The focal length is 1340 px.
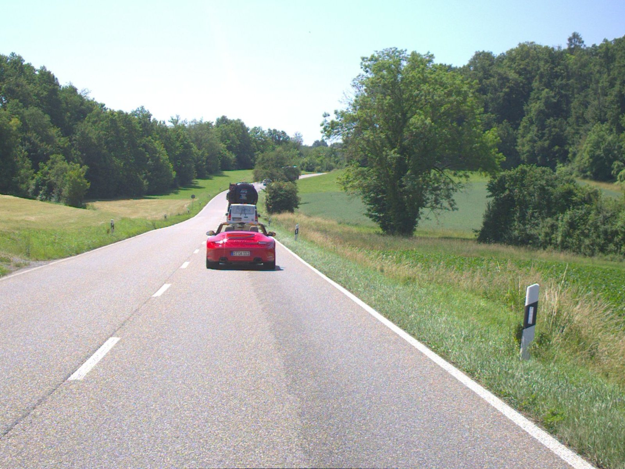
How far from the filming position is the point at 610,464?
323 inches

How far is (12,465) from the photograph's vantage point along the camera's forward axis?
8068mm

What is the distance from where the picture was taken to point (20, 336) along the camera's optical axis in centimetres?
1616

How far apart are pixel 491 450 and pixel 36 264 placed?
26.9 m

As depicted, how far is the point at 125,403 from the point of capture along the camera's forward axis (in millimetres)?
10670

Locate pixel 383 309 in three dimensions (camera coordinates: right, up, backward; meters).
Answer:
(1.13, -1.19, -21.39)

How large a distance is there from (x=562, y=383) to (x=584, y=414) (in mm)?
1878

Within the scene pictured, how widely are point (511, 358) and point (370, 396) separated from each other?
9.02ft

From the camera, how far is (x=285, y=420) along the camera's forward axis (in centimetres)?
985

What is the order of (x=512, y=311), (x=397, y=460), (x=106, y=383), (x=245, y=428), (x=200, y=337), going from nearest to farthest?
(x=397, y=460) < (x=245, y=428) < (x=106, y=383) < (x=200, y=337) < (x=512, y=311)

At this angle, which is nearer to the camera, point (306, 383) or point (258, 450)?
point (258, 450)

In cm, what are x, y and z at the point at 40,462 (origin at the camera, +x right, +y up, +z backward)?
(-167, -139, -818)

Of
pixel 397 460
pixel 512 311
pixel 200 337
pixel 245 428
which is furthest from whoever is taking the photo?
pixel 512 311

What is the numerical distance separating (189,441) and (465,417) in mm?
2323

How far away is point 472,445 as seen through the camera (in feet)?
29.6

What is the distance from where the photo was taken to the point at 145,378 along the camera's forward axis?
40.5 feet

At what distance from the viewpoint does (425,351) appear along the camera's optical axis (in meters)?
14.9

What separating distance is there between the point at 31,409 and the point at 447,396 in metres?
3.46

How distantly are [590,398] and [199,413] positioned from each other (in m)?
3.05

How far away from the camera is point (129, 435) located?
9182 millimetres

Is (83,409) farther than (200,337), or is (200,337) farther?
(200,337)

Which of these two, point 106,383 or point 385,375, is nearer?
point 106,383

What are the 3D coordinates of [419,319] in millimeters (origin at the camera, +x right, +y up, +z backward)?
(1466, -1161, -18393)
